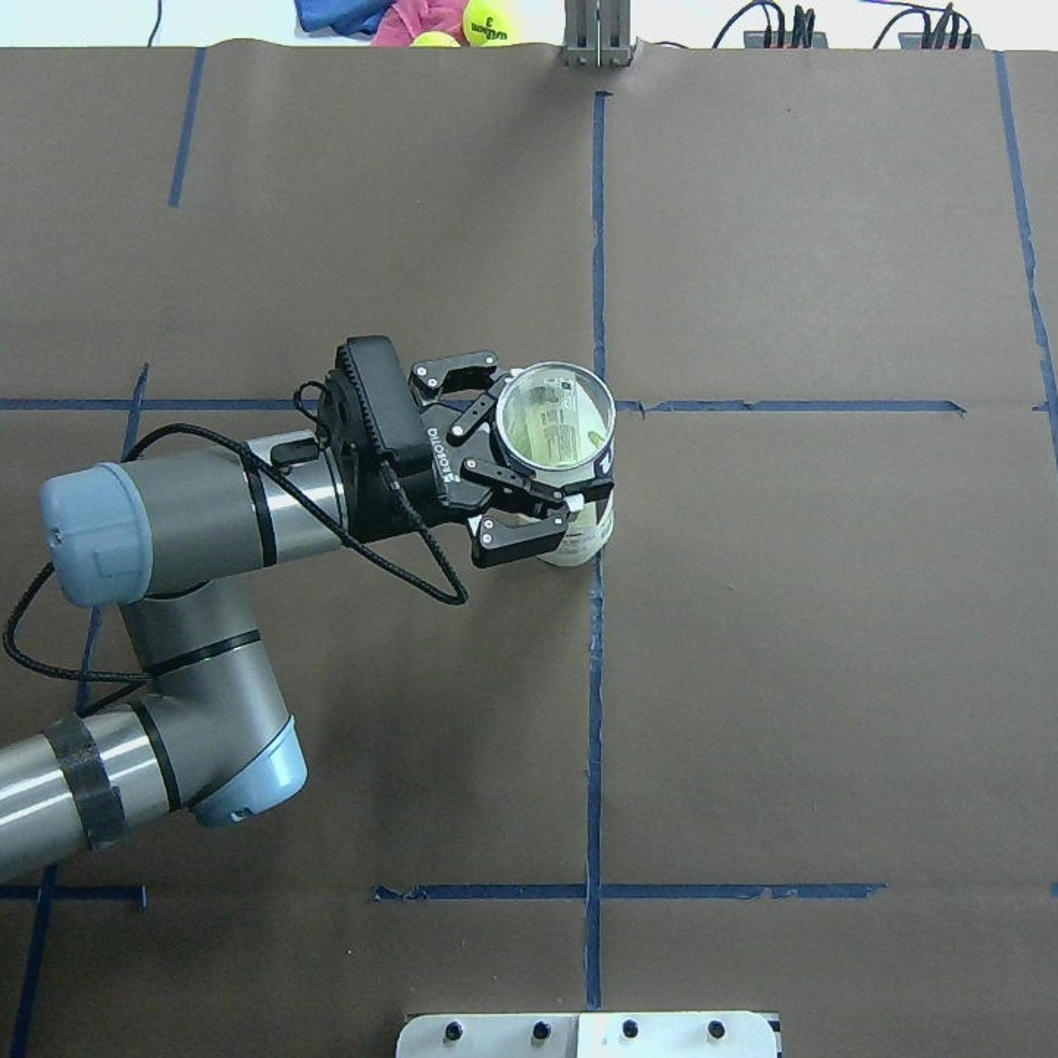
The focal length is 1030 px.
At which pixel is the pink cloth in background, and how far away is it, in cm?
(407, 19), 115.9 cm
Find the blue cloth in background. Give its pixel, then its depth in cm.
(315, 18), 117.6 cm
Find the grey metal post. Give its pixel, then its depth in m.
(597, 33), 0.990 m
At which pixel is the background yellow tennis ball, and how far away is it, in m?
(484, 22), 1.123 m
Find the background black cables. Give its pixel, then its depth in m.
(949, 30), 1.127 m
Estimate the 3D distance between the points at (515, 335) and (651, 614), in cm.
28.8
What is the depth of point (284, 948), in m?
0.74
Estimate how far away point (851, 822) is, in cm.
77.8
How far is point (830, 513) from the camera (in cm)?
86.1
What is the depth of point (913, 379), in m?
0.91
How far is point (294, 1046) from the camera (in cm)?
71.7
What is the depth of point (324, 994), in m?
0.73
